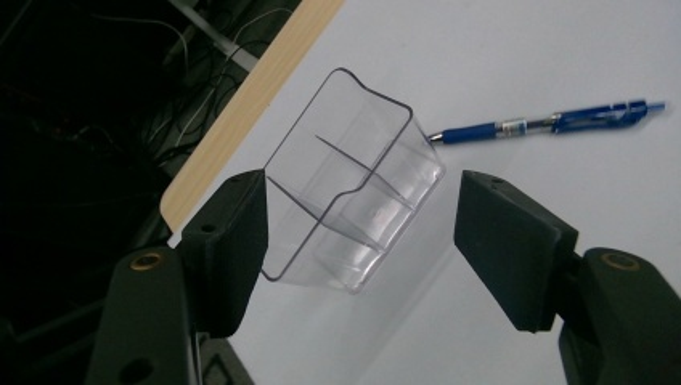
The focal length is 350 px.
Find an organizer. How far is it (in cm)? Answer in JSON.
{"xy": [355, 169], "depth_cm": 30.4}
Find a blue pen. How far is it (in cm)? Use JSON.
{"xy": [617, 116], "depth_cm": 22.2}
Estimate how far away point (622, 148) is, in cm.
22.2
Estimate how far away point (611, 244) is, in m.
0.210
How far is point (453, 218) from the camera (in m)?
0.261
